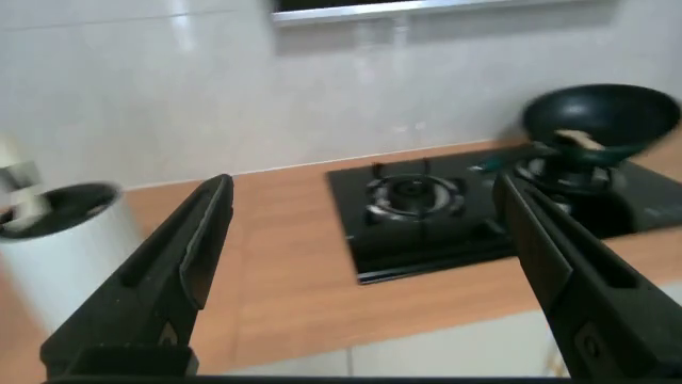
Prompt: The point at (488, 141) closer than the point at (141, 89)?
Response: no

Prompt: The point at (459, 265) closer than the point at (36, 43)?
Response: yes

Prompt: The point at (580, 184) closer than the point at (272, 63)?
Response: yes

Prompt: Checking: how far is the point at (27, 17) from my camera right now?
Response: 71.5 centimetres, roughly.

